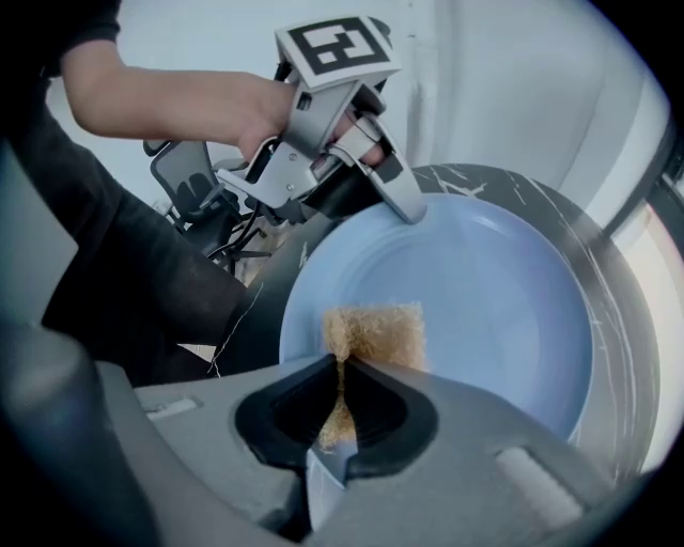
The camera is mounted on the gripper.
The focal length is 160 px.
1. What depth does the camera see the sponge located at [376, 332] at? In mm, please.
approx. 110 mm
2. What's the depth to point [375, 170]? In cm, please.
approx. 10.6 cm
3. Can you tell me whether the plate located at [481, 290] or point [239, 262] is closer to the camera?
the plate located at [481, 290]
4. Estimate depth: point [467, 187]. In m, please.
approx. 0.194 m
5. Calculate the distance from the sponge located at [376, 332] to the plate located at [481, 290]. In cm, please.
approx. 9.8 cm
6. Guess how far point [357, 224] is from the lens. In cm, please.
approx. 13.8 cm
